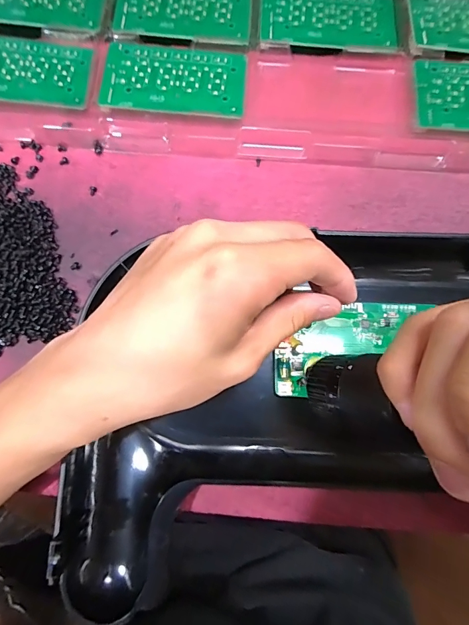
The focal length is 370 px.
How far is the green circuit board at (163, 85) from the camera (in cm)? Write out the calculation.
Edges: (102, 74), (245, 88)
Physical span ≈ 10.7 cm
Span in pixels = √((245 − 102)² + (88 − 74)²) = 144 px
Depth = focal length × physical span / span in pixels = 370 × 10.7 / 144 = 27.5 cm
